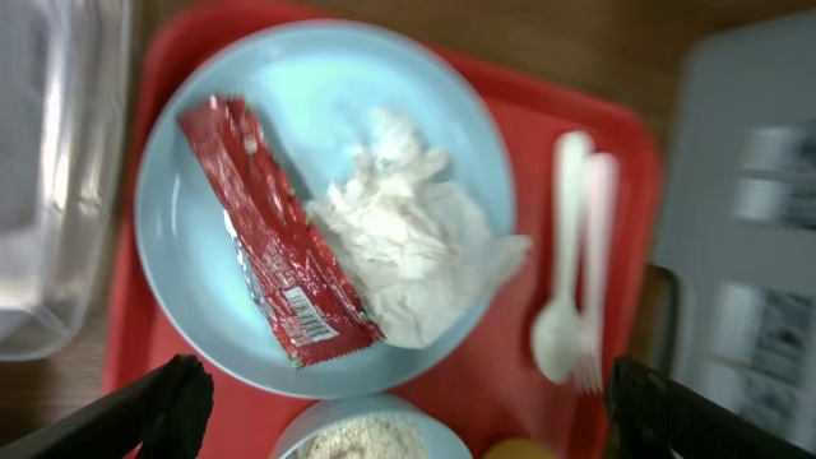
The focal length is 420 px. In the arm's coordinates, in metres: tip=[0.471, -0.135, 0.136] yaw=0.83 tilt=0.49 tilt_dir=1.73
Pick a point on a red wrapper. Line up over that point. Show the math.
Red wrapper: at (321, 325)
Where the gripper would land: (337, 286)
Offset right in the picture ≈ -0.006 m
Offset up in the picture ≈ -0.020 m
Picture right, in the arm's axes = (cos(yaw), sin(yaw)) = (cos(0.83), sin(0.83)) = (0.675, 0.738)
Picture up, in the arm's axes = (-sin(yaw), cos(yaw)) = (-0.738, 0.675)
Move = offset right * picture right + offset up * picture up = -0.006 * (0.675, 0.738) + (-0.020) * (-0.738, 0.675) = (0.011, -0.018) m
Target = tip + move = (0.471, -0.135) + (0.011, -0.018) = (0.482, -0.153) m
Distance to move = sqrt(0.011^2 + (-0.018)^2) = 0.021 m
Lined up already (within 0.02 m)? 0.021 >= 0.02, so no
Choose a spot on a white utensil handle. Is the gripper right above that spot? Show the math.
White utensil handle: at (574, 145)
Where the gripper would land: (337, 286)
Offset right in the picture ≈ 0.148 m
Offset up in the picture ≈ 0.073 m
Picture right, in the arm's axes = (cos(yaw), sin(yaw)) = (cos(0.83), sin(0.83)) = (0.675, 0.738)
Picture up, in the arm's axes = (-sin(yaw), cos(yaw)) = (-0.738, 0.675)
Move = offset right * picture right + offset up * picture up = 0.148 * (0.675, 0.738) + 0.073 * (-0.738, 0.675) = (0.046, 0.158) m
Target = tip + move = (0.471, -0.135) + (0.046, 0.158) = (0.517, 0.023) m
Distance to move = sqrt(0.046^2 + 0.158^2) = 0.165 m
Lined up (within 0.02 m)? 0.165 >= 0.02, so no
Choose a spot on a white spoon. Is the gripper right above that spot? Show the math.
White spoon: at (556, 325)
Where the gripper would land: (337, 286)
Offset right in the picture ≈ 0.143 m
Offset up in the picture ≈ -0.039 m
Picture right, in the arm's axes = (cos(yaw), sin(yaw)) = (cos(0.83), sin(0.83)) = (0.675, 0.738)
Picture up, in the arm's axes = (-sin(yaw), cos(yaw)) = (-0.738, 0.675)
Move = offset right * picture right + offset up * picture up = 0.143 * (0.675, 0.738) + (-0.039) * (-0.738, 0.675) = (0.125, 0.079) m
Target = tip + move = (0.471, -0.135) + (0.125, 0.079) = (0.596, -0.056) m
Distance to move = sqrt(0.125^2 + 0.079^2) = 0.148 m
Lined up (within 0.02 m)? 0.148 >= 0.02, so no
